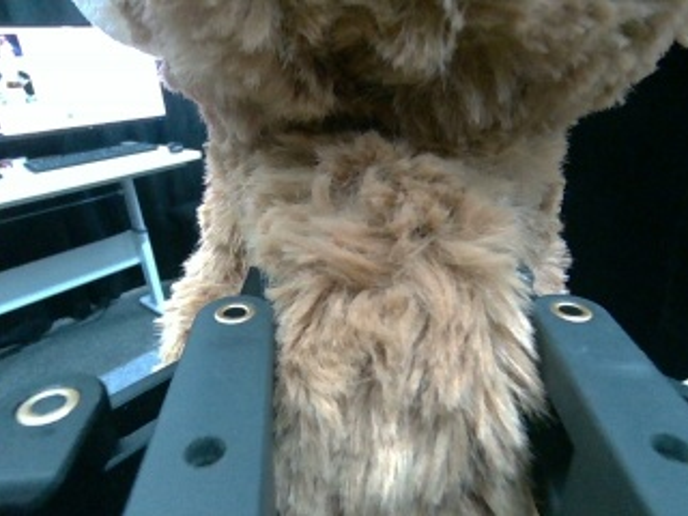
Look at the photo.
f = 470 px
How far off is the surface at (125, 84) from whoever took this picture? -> I'd estimate 196.0cm.
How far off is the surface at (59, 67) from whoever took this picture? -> I'd estimate 177.5cm.
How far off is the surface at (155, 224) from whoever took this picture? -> I'd estimate 227.7cm.
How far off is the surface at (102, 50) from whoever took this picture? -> I'd estimate 186.9cm.
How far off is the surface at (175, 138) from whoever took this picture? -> I'd estimate 216.5cm.
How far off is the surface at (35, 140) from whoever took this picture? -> I'd estimate 176.5cm.
